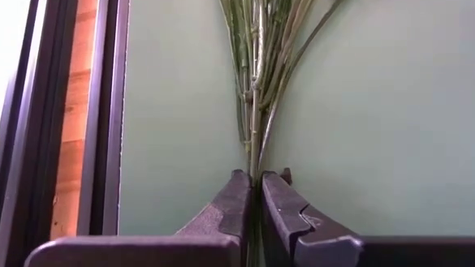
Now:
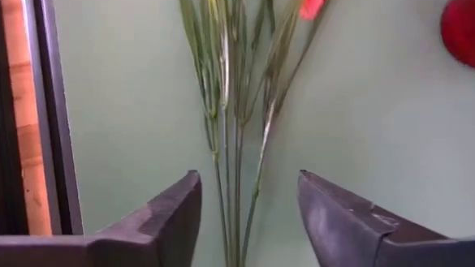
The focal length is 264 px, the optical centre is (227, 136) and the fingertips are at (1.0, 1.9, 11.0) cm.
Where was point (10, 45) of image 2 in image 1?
[74, 52]
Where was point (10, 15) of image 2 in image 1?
[82, 24]
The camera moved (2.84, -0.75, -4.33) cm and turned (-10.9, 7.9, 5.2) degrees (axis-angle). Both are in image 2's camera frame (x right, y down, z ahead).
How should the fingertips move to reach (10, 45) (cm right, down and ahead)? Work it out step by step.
In image 1: (74, 52)
Lens distortion: small
Without the rotation = (74, 52) rotated by (10.9, -7.9, -5.2) degrees = (-7, -1)
Parallax in y = -1 - 45 = -46 px
Pixels from centre = -1 - 136 = -137 px
Depth = (focal length · move down - pixels from centre · move ahead) / parallax = (264 · (-0.75) - (-137) · (-4.33)) / (-46) = (-198 - 593.21) / (-46) = -791.21 / (-46) = 17.2 cm
Right of the camera ≈ -14.4 cm
Down from the camera ≈ -6.1 cm
Offset = (right, down, depth) - fingertips = (-14.4, -6.1, 17.2) - (1.0, 1.9, 11.0) = (-15.4, -8.0, 6.2) cm
Between the fingers? no
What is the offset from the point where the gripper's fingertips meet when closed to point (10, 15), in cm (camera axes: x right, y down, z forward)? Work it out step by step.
In image 1: (82, 24)
Lens distortion: small
Without the rotation = (82, 24) rotated by (10.9, -7.9, -5.2) degrees = (-5, -38)
Parallax in y = -38 - 15 = -53 px
Pixels from centre = -38 - 136 = -174 px
Depth = (focal length · move down - pixels from centre · move ahead) / parallax = (264 · (-0.75) - (-174) · (-4.33)) / (-53) = (-198 - 753.42) / (-53) = -951.42 / (-53) = 18.0 cm
Right of the camera ≈ -15.0 cm
Down from the camera ≈ -8.3 cm
Offset = (right, down, depth) - fingertips = (-15.0, -8.3, 18.0) - (1.0, 1.9, 11.0) = (-16.0, -10.2, 7.0) cm
Between the fingers? no
